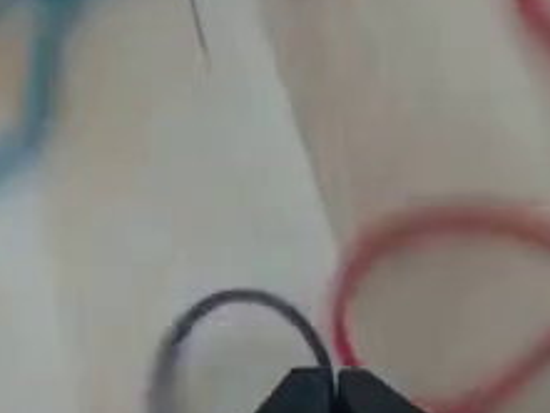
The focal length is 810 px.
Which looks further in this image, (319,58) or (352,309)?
(319,58)

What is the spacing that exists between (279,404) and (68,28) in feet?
0.301

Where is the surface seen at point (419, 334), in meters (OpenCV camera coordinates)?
(0.023, 0.020, 0.128)

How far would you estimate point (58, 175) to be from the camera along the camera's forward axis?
14.0 cm

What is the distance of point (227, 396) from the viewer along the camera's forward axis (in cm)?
12.3

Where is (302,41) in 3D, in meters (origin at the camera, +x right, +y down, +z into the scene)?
(0.005, -0.030, 0.151)

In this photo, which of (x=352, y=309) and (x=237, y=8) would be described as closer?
(x=352, y=309)

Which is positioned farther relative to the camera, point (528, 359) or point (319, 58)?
point (319, 58)

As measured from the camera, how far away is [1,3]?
0.509ft

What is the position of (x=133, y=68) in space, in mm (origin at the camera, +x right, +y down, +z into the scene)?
(-26, -25, 149)

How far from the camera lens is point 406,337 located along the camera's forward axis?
127 millimetres

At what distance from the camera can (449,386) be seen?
0.407 ft

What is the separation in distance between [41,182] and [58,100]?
0.017 metres

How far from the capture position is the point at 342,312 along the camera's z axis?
0.129m

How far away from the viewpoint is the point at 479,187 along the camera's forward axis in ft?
0.455

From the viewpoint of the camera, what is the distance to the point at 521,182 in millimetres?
139

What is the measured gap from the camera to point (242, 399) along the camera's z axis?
123 mm

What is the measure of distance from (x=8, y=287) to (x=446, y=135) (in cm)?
7.9

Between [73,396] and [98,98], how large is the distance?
2.13 inches

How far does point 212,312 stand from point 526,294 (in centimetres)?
5.1
